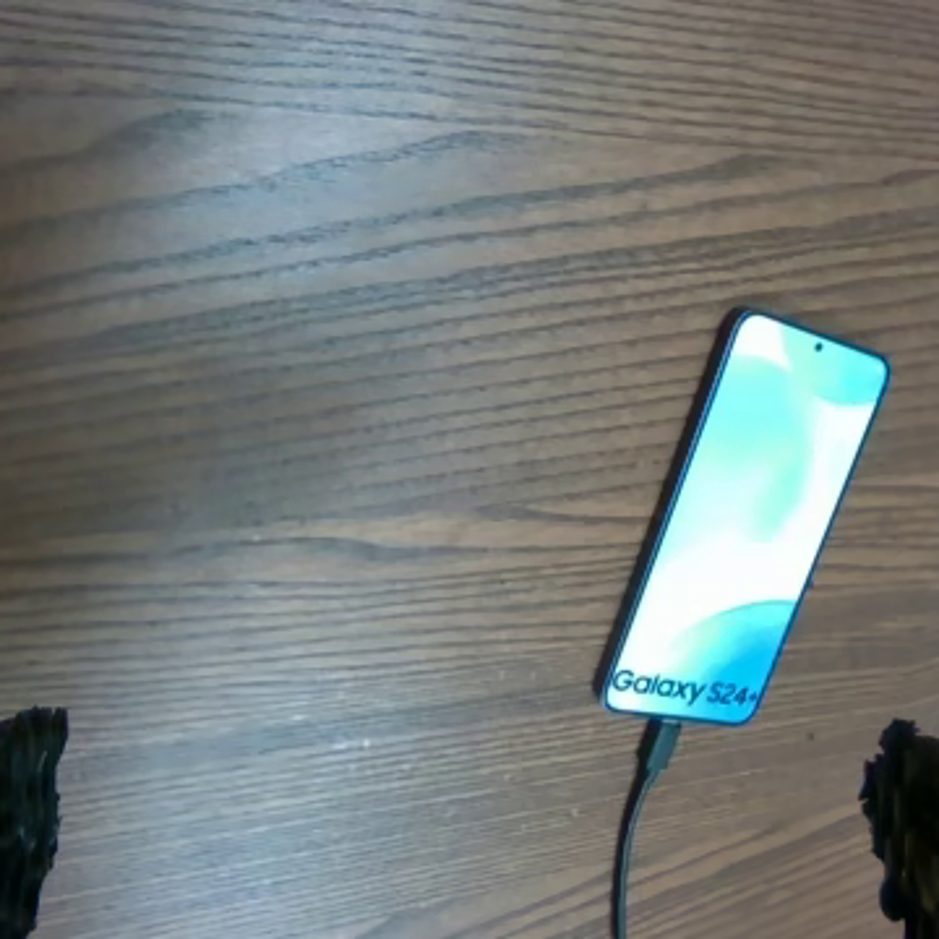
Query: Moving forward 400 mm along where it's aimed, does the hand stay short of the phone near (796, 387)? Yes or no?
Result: No
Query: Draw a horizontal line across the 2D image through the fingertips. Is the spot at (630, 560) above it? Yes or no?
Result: Yes
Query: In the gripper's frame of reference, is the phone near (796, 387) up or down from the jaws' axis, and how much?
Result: 36 mm down
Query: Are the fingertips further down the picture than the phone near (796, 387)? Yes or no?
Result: Yes
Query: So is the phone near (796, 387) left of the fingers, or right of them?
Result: Right
